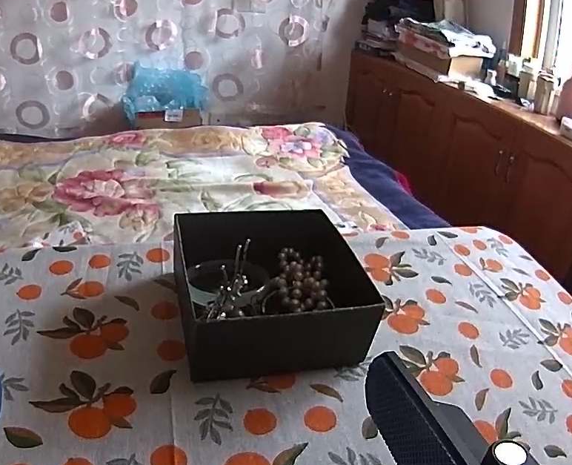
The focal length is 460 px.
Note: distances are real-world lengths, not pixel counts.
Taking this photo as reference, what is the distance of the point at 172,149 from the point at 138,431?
1.193 meters

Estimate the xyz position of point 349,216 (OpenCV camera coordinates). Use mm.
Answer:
(159, -38, 1131)

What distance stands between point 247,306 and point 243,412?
0.274ft

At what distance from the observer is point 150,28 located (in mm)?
1873

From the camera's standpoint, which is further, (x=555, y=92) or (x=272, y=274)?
(x=555, y=92)

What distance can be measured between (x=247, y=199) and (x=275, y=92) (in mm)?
1192

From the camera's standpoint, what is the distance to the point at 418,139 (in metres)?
1.921

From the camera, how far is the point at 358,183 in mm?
1339

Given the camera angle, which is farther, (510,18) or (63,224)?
(510,18)

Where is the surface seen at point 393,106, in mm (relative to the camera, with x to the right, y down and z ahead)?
(522, -578, 2048)

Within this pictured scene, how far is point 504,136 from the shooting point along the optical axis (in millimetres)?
1470

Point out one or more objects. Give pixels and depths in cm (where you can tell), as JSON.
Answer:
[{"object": "bed", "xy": [111, 180], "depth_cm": 115.5}, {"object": "black box", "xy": [277, 295], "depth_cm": 35.5}, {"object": "band-like bangle", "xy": [221, 280]}]

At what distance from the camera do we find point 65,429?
231mm

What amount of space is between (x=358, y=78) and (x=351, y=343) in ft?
7.126

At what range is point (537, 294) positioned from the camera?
0.431m

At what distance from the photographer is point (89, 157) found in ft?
4.085

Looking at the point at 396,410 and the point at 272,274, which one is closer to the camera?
the point at 396,410

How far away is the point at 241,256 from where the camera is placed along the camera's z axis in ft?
1.255
